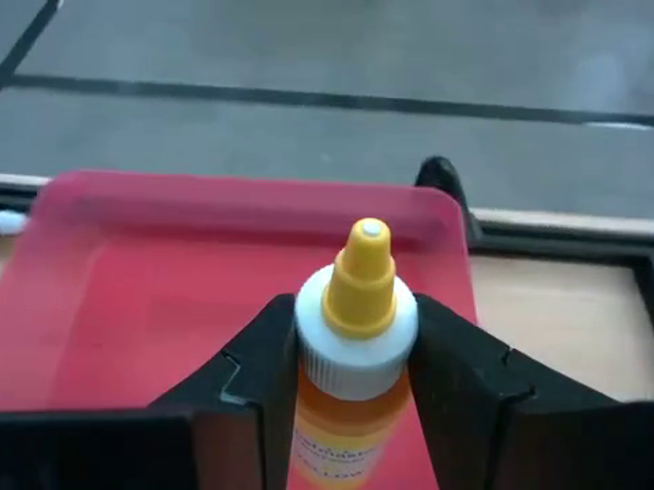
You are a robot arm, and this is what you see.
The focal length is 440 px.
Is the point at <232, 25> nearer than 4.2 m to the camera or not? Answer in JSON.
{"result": true}

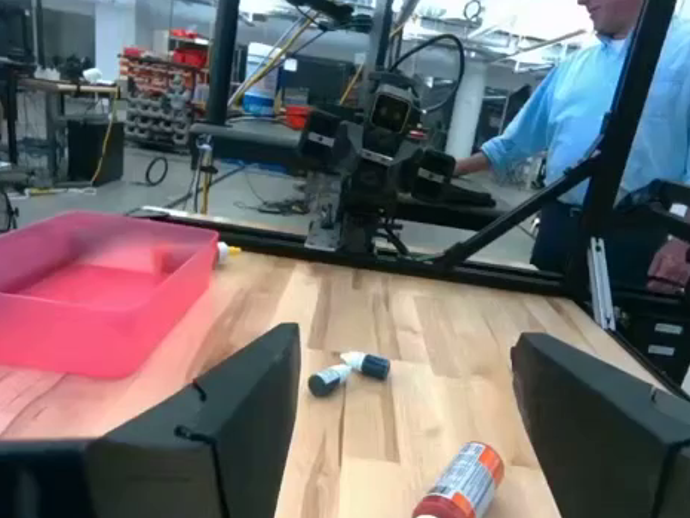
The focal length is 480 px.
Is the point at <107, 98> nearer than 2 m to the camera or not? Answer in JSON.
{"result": false}

